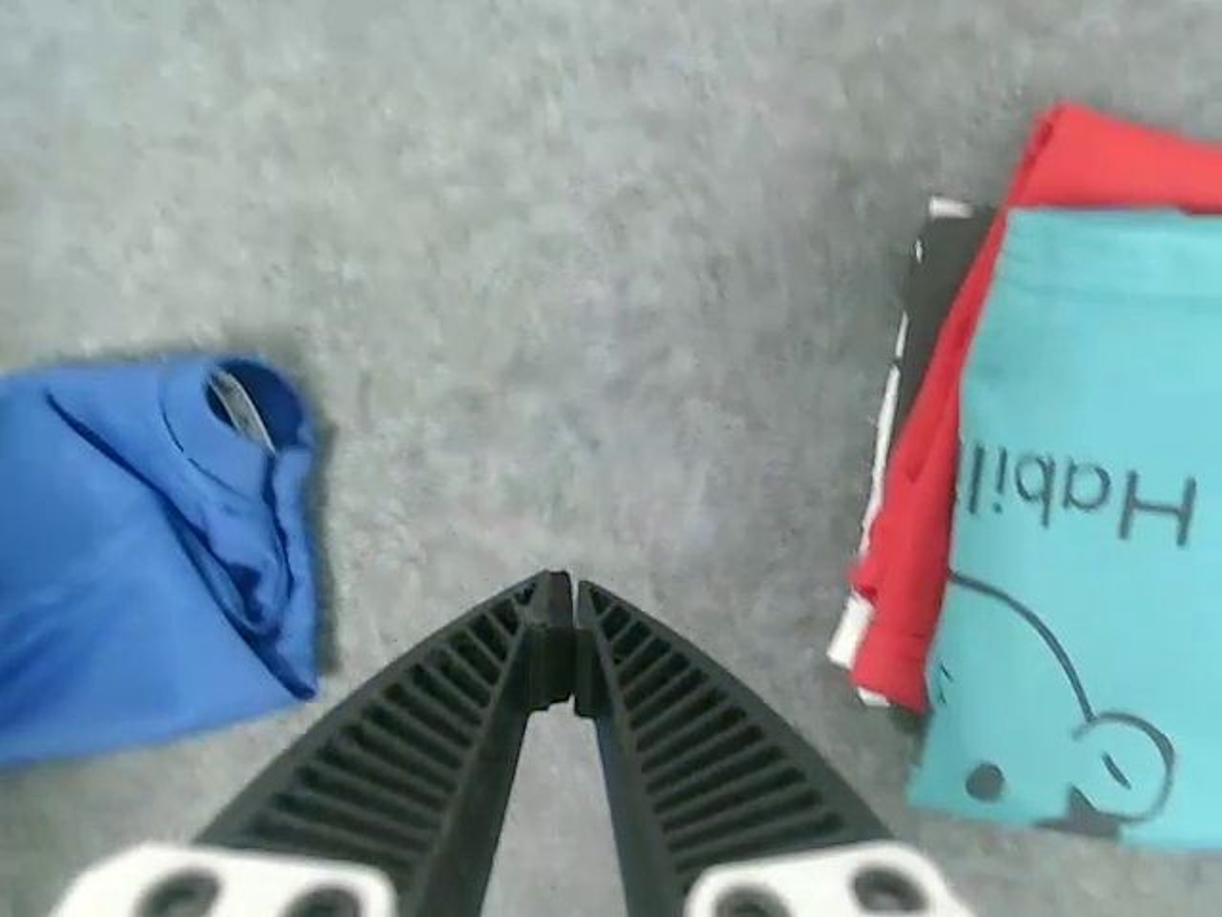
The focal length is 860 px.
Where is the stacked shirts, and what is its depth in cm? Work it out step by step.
Location: (1068, 518)
Opposite edges: (1025, 149), (1025, 824)
Span in pixels = 824 − 149 = 675 px
Actual span ≈ 18.6 cm
Depth = focal length × actual span ÷ span in pixels = 860 × 18.6 ÷ 675 = 23.7 cm
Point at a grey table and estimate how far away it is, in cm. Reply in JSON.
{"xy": [573, 232], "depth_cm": 30.3}
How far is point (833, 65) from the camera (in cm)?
30.6
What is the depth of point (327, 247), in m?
0.31
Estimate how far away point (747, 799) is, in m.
0.09
